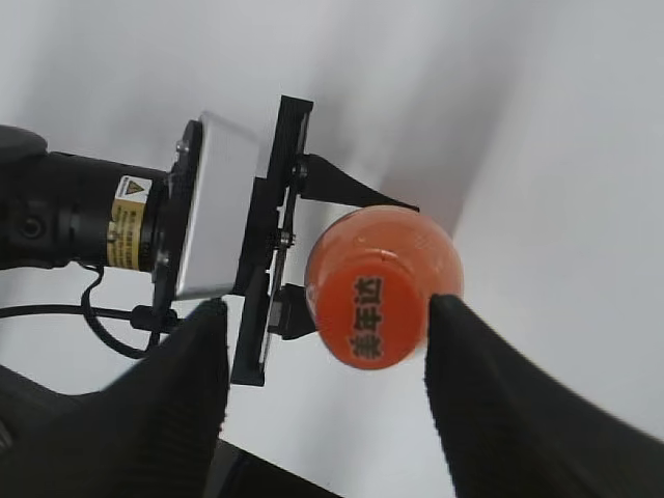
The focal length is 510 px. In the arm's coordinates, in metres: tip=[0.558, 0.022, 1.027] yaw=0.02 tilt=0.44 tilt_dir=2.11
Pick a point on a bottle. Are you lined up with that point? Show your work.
Bottle: at (379, 264)
Spot straight below the gripper: (340, 323)
Gap right in the image ≈ 0.009 m
Gap up in the image ≈ 0.015 m
Image right, in the arm's axes = (cos(yaw), sin(yaw)) = (cos(0.02), sin(0.02)) = (1.000, 0.020)
Image up, in the arm's axes = (-sin(yaw), cos(yaw)) = (-0.020, 1.000)
Move = gap right × image right + gap up × image up = 0.009 × (1.000, 0.020) + 0.015 × (-0.020, 1.000) = (0.009, 0.015) m
Target = tip + move = (0.558, 0.022) + (0.009, 0.015) = (0.567, 0.037) m
Distance to move = √(0.009² + 0.015²) = 0.017 m
Lined up (within 0.02 m)? 0.017 < 0.02, so yes
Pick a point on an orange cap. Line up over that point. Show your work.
Orange cap: at (369, 303)
Spot straight below the gripper: (340, 323)
Gap right in the image ≈ 0.007 m
Gap up in the image ≈ 0.005 m
Image right, in the arm's axes = (cos(yaw), sin(yaw)) = (cos(0.02), sin(0.02)) = (1.000, 0.020)
Image up, in the arm's axes = (-sin(yaw), cos(yaw)) = (-0.020, 1.000)
Move = gap right × image right + gap up × image up = 0.007 × (1.000, 0.020) + 0.005 × (-0.020, 1.000) = (0.007, 0.005) m
Target = tip + move = (0.558, 0.022) + (0.007, 0.005) = (0.565, 0.027) m
Distance to move = √(0.007² + 0.005²) = 0.009 m
Lined up before the move (within 0.02 m)? 0.009 < 0.02, so yes
